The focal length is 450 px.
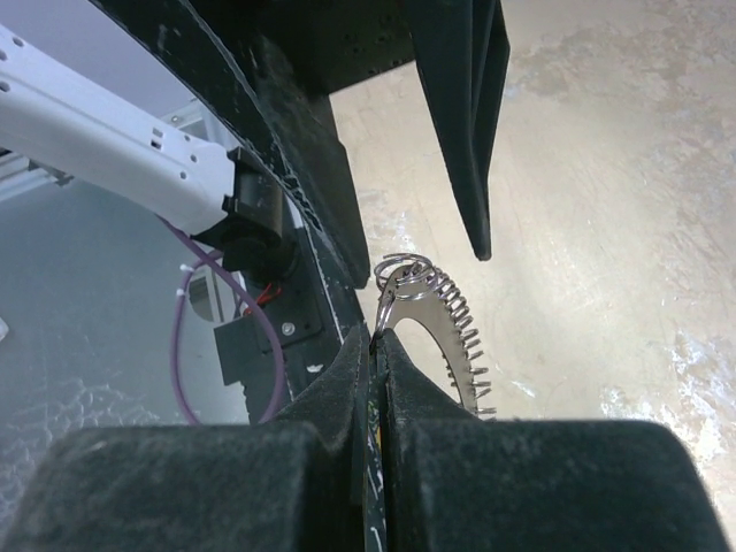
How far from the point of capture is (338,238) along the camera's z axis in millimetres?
149

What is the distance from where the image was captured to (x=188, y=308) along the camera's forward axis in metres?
0.509

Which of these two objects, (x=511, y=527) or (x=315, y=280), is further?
(x=315, y=280)

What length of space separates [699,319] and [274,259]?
0.406 m

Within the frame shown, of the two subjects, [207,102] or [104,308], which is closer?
[207,102]

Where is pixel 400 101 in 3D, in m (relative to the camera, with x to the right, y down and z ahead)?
(0.032, -0.228, 0.570)

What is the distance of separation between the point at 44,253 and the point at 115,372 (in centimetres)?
21.6

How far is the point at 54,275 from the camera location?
563mm

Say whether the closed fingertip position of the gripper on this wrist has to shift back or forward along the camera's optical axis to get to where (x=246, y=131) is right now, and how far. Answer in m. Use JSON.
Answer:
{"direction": "back", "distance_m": 0.019}

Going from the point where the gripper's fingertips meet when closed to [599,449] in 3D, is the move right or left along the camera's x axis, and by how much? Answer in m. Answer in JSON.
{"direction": "right", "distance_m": 0.017}

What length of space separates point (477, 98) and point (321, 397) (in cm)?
10.2

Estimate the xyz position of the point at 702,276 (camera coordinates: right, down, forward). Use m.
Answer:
(0.308, -0.005, 0.421)

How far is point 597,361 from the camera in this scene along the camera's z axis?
41.1 cm

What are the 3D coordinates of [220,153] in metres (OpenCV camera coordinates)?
(-0.126, -0.104, 0.365)

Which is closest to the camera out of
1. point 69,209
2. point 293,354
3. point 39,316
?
point 293,354

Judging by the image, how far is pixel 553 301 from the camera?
0.439 metres

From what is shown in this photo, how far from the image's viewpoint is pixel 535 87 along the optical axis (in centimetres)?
53.8

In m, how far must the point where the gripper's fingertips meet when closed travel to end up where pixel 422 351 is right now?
0.303

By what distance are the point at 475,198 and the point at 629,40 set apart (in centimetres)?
55.8

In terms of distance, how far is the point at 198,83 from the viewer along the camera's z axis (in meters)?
0.121

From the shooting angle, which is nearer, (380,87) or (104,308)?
(104,308)

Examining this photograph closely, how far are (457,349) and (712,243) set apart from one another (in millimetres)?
360

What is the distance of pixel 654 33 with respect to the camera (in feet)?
1.757

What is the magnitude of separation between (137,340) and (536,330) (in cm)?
42.9

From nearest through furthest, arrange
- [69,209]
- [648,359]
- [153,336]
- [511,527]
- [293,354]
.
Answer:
[511,527], [648,359], [293,354], [153,336], [69,209]

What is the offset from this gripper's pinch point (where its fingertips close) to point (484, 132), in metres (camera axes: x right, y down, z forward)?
(0.038, -0.066, 0.001)

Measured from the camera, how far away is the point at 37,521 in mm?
30
